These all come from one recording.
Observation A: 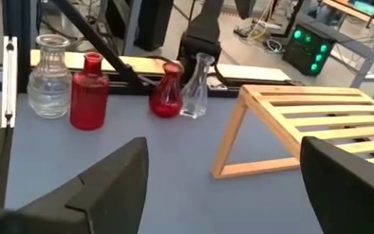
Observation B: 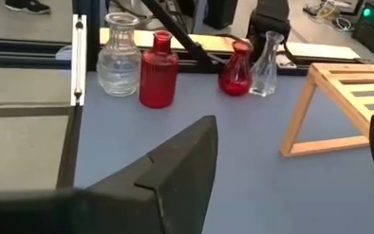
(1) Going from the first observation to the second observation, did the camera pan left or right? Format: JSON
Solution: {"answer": "left"}
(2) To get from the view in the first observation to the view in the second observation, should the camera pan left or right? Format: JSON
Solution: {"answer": "left"}
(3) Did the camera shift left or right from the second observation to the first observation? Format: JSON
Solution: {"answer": "right"}
